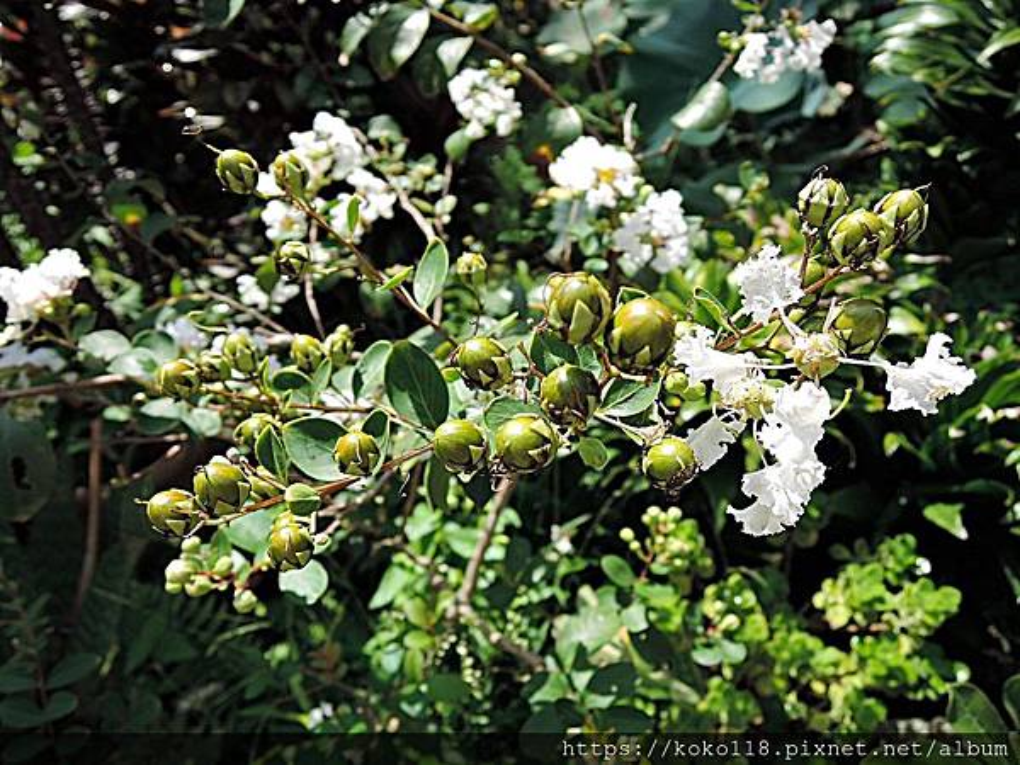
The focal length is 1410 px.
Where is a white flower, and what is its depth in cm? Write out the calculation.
Location: (927, 378)
Edge pixels: (889, 398), (961, 359)
Size in pixels = √((961 - 889)² + (398 - 359)²) = 82 px
Physical size ≈ 1.4 cm
Distance = focal length × physical size / size in pixels = 1410 × 1.4 / 82 = 24.1 cm
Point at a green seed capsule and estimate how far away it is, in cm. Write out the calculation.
Location: (641, 335)
Edge pixels: (623, 369), (658, 301)
Size in pixels = √((658 - 623)² + (369 - 301)²) = 76 px
Physical size ≈ 1.2 cm
Distance = focal length × physical size / size in pixels = 1410 × 1.2 / 76 = 22.3 cm
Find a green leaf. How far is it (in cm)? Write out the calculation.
Location: (415, 385)
Edge pixels: (393, 344), (437, 425)
Size in pixels = √((437 - 393)² + (425 - 344)²) = 92 px
Physical size ≈ 1.8 cm
Distance = focal length × physical size / size in pixels = 1410 × 1.8 / 92 = 27.6 cm
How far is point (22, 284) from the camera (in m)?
0.335
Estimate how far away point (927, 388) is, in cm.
24.2
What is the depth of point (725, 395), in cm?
23.9
